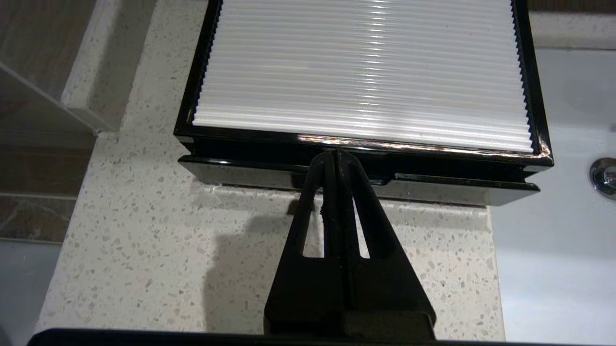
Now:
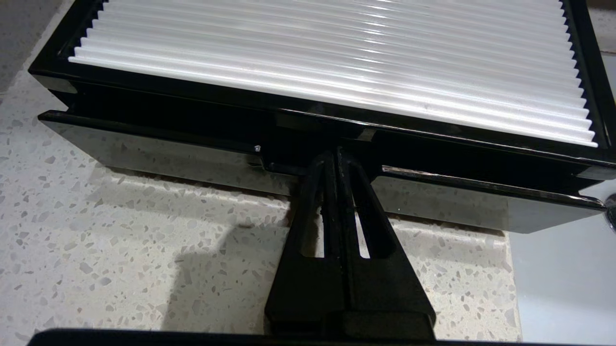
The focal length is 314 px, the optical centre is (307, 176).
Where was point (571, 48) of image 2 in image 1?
[521, 79]
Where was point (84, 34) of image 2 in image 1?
[197, 104]
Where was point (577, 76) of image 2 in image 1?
[524, 100]
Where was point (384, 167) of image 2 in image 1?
[396, 174]
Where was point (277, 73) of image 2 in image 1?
[324, 119]
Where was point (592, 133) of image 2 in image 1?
[530, 142]
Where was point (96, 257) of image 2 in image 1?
[206, 243]
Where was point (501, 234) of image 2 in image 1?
[484, 207]
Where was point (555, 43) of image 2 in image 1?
[510, 77]
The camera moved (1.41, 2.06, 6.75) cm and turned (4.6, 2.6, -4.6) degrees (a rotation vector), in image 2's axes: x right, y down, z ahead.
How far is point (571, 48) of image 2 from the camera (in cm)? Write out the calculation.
Match in image 1: (521, 79)
Lens distortion: small
Without the rotation = (521, 79) rotated by (-4.6, -2.6, 4.6) degrees = (503, 124)
Shift in y = 124 − 48 = 76 px
Pixels from centre = 124 − 176 = -52 px
Depth = (focal length × move down − pixels from centre × move ahead) / shift = (314 × 2.06 − (-52) × 6.75) / 76 = (646.84 − (-351)) / 76 = 997.84 / 76 = 13.1 cm
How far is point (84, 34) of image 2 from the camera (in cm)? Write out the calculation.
Match in image 1: (197, 104)
Lens distortion: small
Without the rotation = (197, 104) rotated by (-4.6, -2.6, 4.6) degrees = (188, 120)
Shift in x = 188 − 84 = 104 px
Pixels from centre = 188 − 307 = -119 px
Depth = (focal length × move right − pixels from centre × move ahead) / shift = (314 × 1.41 − (-119) × 6.75) / 104 = (442.74 − (-803.25)) / 104 = 1245.99 / 104 = 12.0 cm
